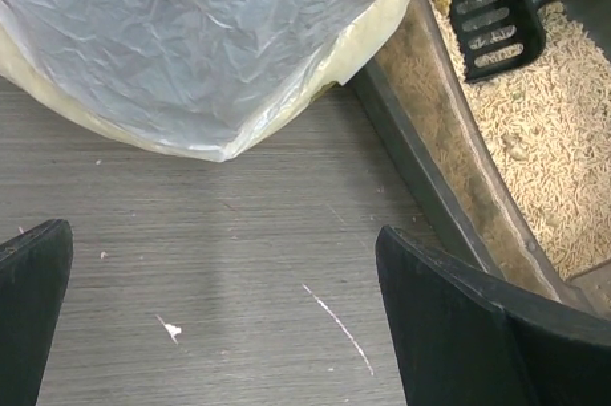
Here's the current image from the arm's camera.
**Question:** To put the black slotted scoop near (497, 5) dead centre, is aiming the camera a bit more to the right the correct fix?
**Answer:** yes

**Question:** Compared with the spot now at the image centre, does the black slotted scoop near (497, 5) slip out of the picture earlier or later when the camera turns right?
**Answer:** later

